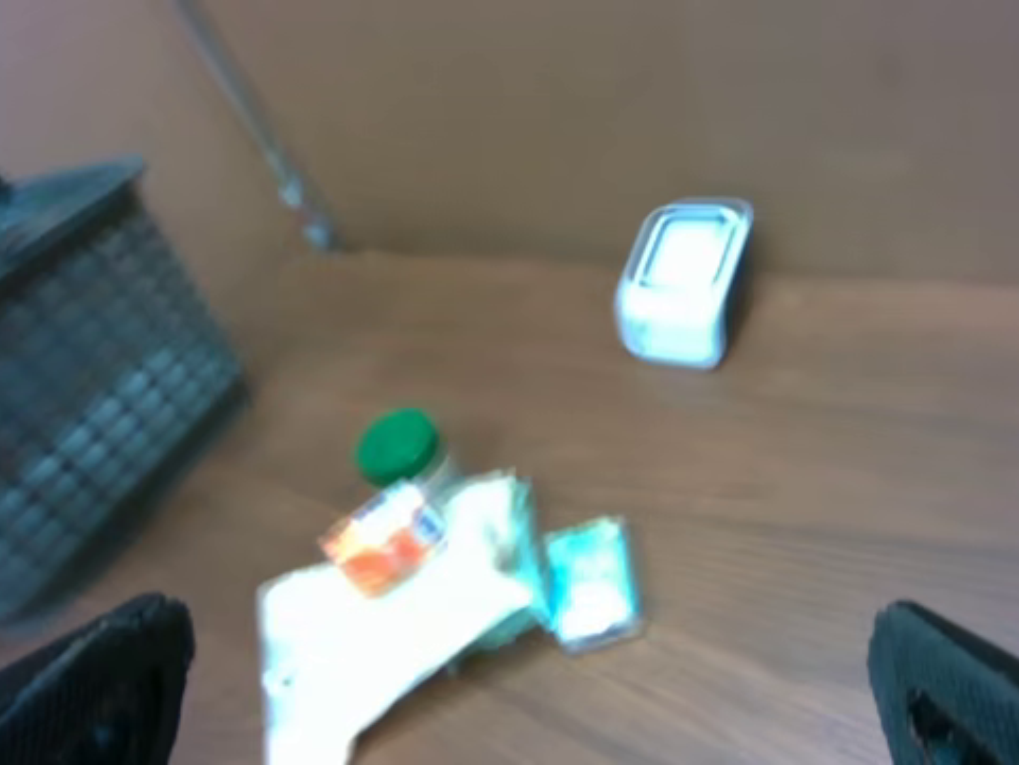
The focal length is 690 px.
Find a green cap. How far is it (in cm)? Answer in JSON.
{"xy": [402, 443], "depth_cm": 52.0}
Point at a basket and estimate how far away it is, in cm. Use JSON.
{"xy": [56, 385], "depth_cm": 60.2}
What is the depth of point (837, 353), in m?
0.558
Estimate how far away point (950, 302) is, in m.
0.558
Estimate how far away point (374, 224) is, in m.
0.994
